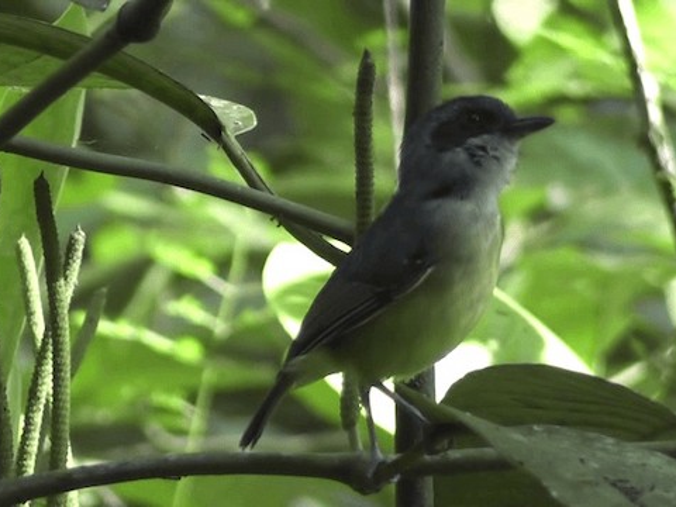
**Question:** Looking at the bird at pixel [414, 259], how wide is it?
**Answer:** I'd estimate 44 mm.

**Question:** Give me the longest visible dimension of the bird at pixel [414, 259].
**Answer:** Best guess, 134 mm.

